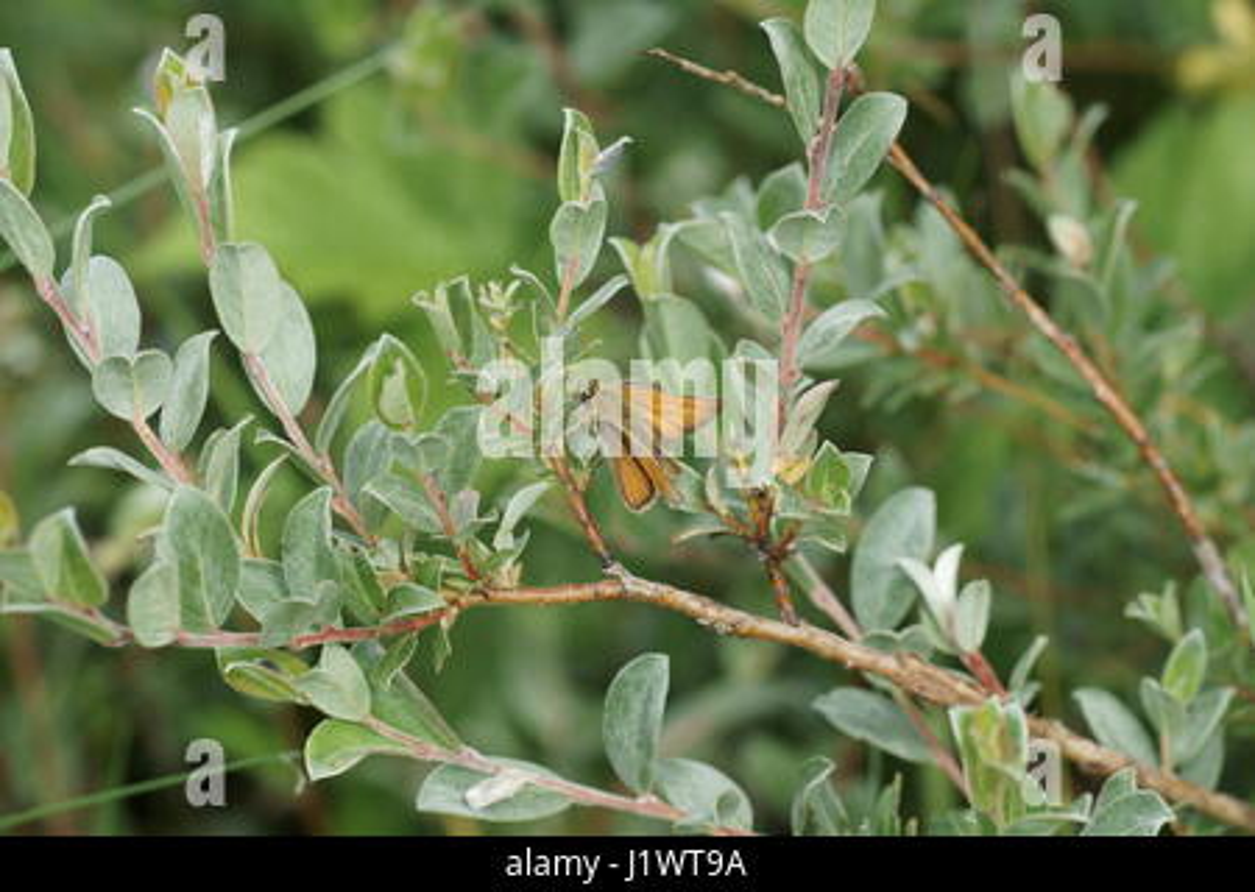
Estimate the distance that separates the bare brown stick at (1069, 355) and the green leaf at (492, 793).
Around 11.1 centimetres

Which is nearer to the camera, would you say: the bare brown stick at (1069, 355) or the orange butterfly at (645, 436)?
The orange butterfly

Does the gap between the lens and the green leaf at (492, 793) exceed 70 centimetres? Answer yes or no.
No

Report the depth value at point (963, 294).
Around 45.5 centimetres

